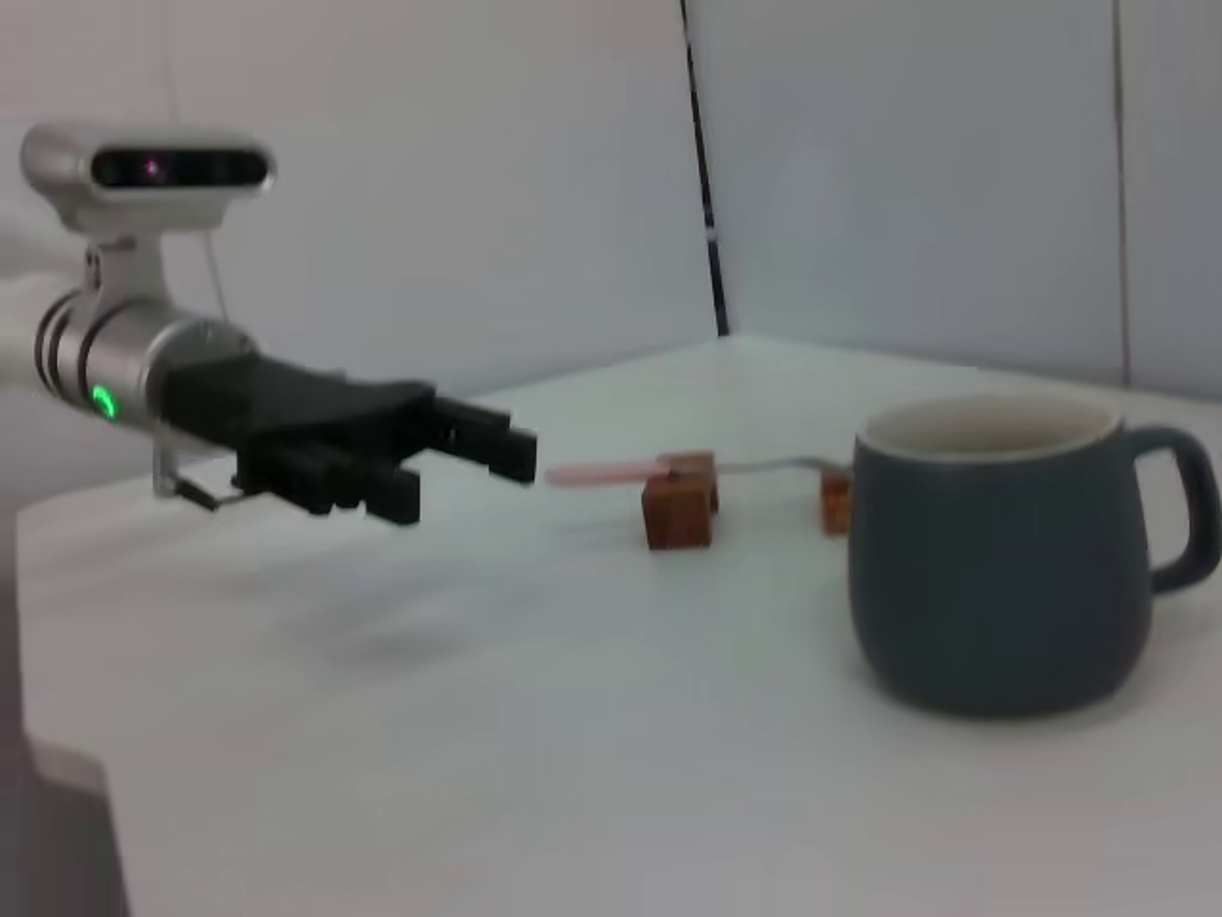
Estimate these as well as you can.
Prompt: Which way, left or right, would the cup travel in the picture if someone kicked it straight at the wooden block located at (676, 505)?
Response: Left.

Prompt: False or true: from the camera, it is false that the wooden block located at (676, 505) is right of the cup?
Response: True.

